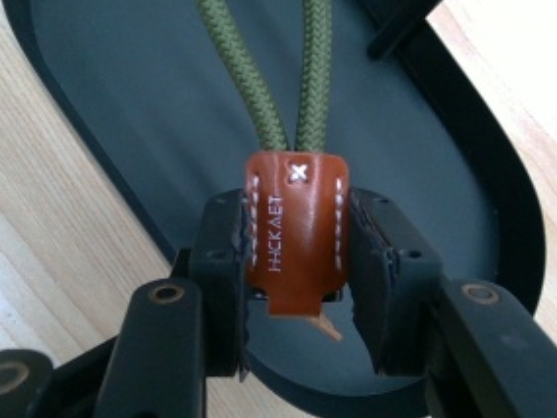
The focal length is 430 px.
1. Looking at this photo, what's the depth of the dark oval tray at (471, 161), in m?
0.22
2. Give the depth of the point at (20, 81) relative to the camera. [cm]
19
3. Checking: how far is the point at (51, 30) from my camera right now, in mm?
197
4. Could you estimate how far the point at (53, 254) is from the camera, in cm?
19
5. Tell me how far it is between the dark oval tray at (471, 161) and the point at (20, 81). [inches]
9
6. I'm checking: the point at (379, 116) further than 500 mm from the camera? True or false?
false
